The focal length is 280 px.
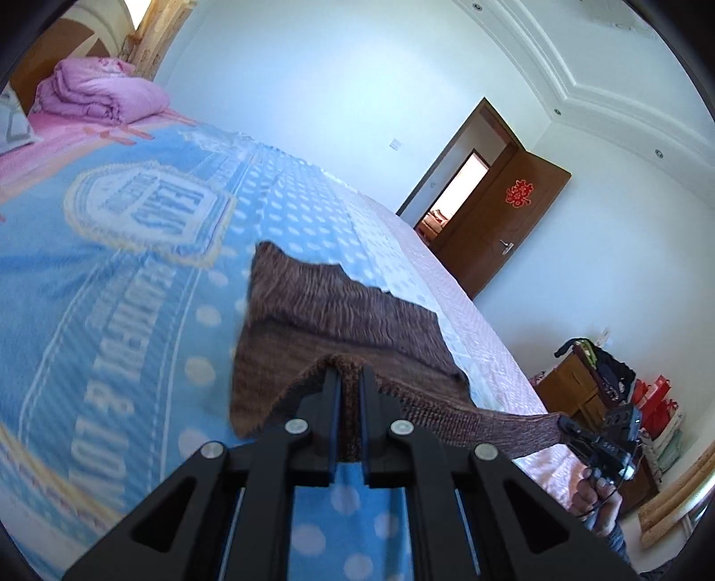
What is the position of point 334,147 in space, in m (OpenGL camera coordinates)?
(-0.125, 1.338, -2.051)

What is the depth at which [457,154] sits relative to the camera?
3.789 meters

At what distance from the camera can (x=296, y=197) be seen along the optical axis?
2.430 ft

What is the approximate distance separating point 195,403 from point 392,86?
2539 mm

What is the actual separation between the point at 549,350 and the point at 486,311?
0.769 m

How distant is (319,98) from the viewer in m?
1.736

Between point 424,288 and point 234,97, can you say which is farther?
point 234,97

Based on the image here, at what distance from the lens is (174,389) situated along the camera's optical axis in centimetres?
18.7

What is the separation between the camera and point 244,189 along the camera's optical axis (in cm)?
57.5

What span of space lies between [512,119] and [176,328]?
3293 mm

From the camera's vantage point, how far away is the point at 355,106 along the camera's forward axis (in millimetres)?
1841

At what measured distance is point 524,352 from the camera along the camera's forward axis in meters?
2.001

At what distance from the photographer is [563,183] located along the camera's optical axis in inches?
71.32

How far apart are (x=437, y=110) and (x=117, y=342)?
273.1 cm

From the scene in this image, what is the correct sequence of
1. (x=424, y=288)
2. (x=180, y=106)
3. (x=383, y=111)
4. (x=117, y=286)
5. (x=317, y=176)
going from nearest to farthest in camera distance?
(x=117, y=286) < (x=424, y=288) < (x=317, y=176) < (x=180, y=106) < (x=383, y=111)

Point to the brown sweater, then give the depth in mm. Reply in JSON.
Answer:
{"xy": [340, 312], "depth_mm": 410}

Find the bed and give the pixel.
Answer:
[112, 277]

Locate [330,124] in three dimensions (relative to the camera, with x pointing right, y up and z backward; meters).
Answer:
(-0.151, 1.496, -1.909)

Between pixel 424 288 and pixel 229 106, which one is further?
pixel 229 106

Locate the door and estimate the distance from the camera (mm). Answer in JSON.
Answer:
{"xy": [501, 223], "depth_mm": 2403}
